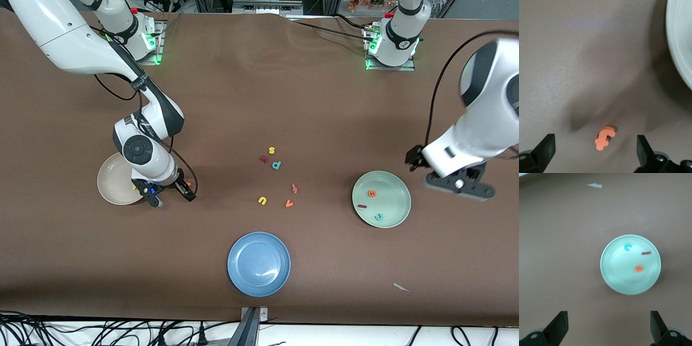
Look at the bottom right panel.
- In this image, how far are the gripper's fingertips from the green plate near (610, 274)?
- About 31.6 centimeters from the green plate near (610, 274).
